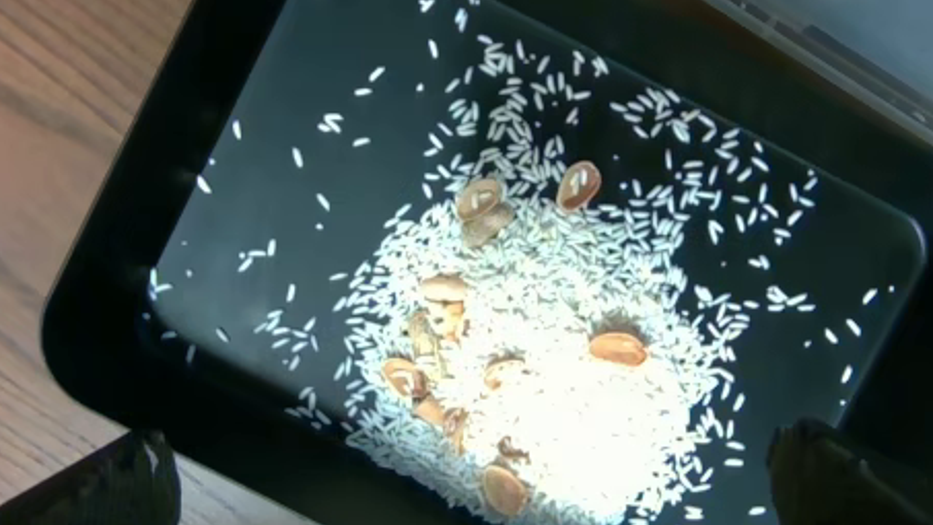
Prompt: Project the fingertip-to-black tray seen at [931, 375] vector onto the approach axis: how long is it in centimeters?
Response: 10.7 cm.

Prompt: how much do we shift the wrist sideways to center the fingers on the black tray seen at [931, 375]
(in centimeters)
Response: 15.6 cm to the right.

